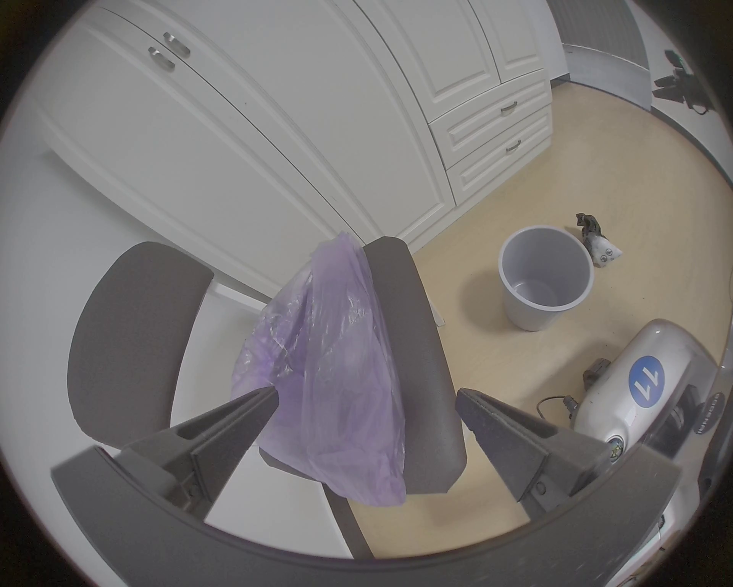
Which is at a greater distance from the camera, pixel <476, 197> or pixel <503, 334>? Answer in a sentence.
Of pixel <476, 197> and pixel <503, 334>, the one with the larger depth is pixel <476, 197>.
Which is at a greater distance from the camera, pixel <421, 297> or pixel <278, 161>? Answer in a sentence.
Of pixel <421, 297> and pixel <278, 161>, the one with the larger depth is pixel <278, 161>.
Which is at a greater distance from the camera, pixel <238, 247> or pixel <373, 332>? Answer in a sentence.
Of pixel <238, 247> and pixel <373, 332>, the one with the larger depth is pixel <238, 247>.
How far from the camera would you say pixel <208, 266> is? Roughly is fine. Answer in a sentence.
From the viewpoint of this photo, pixel <208, 266> is 53 cm away.
